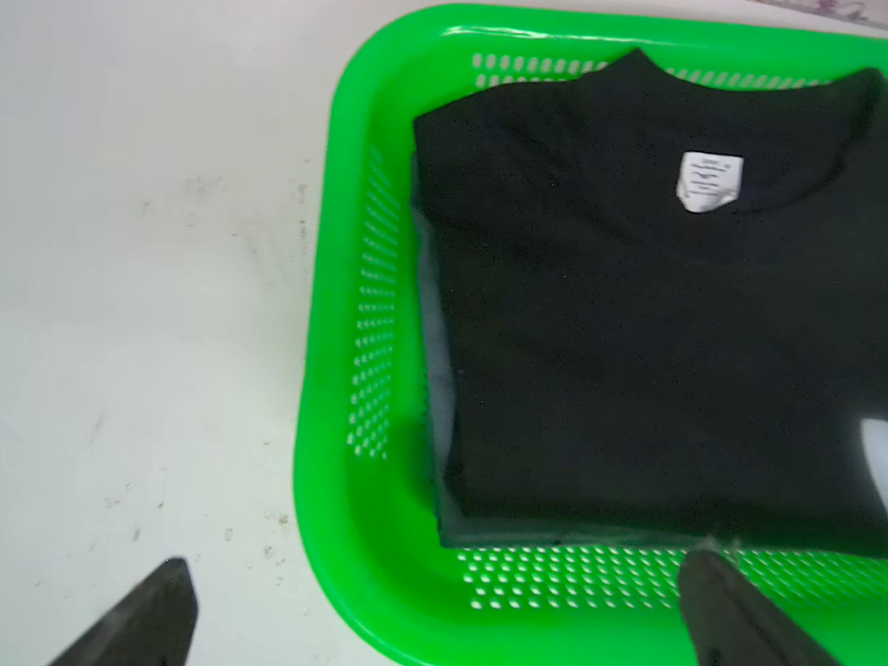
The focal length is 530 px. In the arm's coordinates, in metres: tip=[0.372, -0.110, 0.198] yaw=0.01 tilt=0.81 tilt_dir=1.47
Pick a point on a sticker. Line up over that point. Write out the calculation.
Sticker: pixel (707, 186)
Spot straight below the gripper: (403, 514)
Gap right in the picture ~ 0.161 m
Gap up in the picture ~ 0.155 m
Picture right, in the arm's axes = (cos(yaw), sin(yaw)) = (cos(0.01), sin(0.01)) = (1.000, 0.010)
Picture up, in the arm's axes = (-sin(yaw), cos(yaw)) = (-0.010, 1.000)
Move = gap right * picture right + gap up * picture up = 0.161 * (1.000, 0.010) + 0.155 * (-0.010, 1.000) = (0.159, 0.157) m
Goal = tip + move = (0.372, -0.110) + (0.159, 0.157) = (0.531, 0.047) m
Length of the move = sqrt(0.159**2 + 0.157**2) = 0.223 m
Lined up to begin with (within 0.02 m)? 0.223 >= 0.02, so no
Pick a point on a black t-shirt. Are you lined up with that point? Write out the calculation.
Black t-shirt: pixel (702, 353)
Spot straight below the gripper: (403, 514)
Gap right in the picture ~ 0.148 m
Gap up in the picture ~ 0.071 m
Picture right, in the arm's axes = (cos(yaw), sin(yaw)) = (cos(0.01), sin(0.01)) = (1.000, 0.010)
Picture up, in the arm's axes = (-sin(yaw), cos(yaw)) = (-0.010, 1.000)
Move = gap right * picture right + gap up * picture up = 0.148 * (1.000, 0.010) + 0.071 * (-0.010, 1.000) = (0.147, 0.072) m
Goal = tip + move = (0.372, -0.110) + (0.147, 0.072) = (0.519, -0.038) m
Length of the move = sqrt(0.147**2 + 0.072**2) = 0.164 m
Lined up (within 0.02 m)? 0.164 >= 0.02, so no
